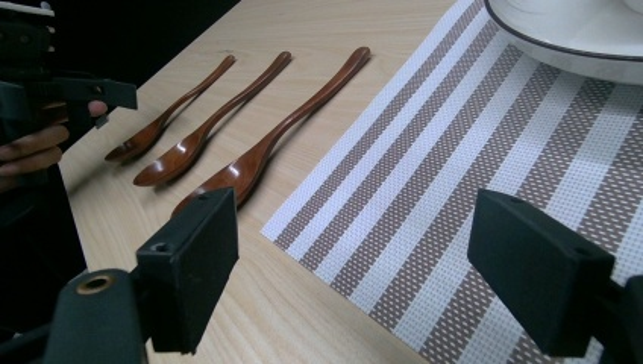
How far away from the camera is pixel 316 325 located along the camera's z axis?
133mm

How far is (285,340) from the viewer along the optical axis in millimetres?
135

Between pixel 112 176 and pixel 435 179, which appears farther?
pixel 112 176

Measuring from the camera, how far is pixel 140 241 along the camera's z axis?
0.237m

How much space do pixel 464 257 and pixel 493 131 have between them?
0.066 metres

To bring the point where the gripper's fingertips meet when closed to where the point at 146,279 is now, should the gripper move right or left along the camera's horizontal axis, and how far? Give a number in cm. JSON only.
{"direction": "left", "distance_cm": 4.2}

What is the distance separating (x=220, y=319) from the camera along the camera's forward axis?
0.158m

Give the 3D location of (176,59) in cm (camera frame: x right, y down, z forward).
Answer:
(-24.6, -20.8, 55.9)

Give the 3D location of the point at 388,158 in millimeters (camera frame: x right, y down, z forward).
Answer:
(36, -12, 174)

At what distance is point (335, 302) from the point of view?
0.136m

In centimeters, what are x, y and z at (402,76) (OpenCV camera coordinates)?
(5.4, -6.9, 21.6)

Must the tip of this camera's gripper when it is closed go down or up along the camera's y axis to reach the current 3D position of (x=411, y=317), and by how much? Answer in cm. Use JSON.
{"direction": "down", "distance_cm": 4.2}

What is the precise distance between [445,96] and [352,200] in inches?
3.17

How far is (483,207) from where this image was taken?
9.0 cm

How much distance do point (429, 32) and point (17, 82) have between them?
351mm

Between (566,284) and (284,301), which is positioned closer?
(566,284)

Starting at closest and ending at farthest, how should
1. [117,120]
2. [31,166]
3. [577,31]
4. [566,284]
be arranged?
[566,284], [577,31], [31,166], [117,120]

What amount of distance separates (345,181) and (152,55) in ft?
2.818

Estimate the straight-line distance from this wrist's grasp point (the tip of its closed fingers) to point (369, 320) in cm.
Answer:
4.9

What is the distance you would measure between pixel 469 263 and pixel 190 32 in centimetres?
92.1

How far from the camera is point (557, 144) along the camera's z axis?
5.26 inches

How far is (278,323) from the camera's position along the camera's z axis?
14.2 centimetres

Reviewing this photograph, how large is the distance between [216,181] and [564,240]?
0.639ft

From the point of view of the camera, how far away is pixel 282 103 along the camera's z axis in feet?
0.890

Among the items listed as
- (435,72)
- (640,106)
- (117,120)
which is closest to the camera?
(640,106)

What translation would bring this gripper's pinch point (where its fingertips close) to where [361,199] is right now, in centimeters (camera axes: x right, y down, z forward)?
(1.1, 0.2, 5.2)

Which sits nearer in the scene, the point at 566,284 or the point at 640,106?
the point at 566,284
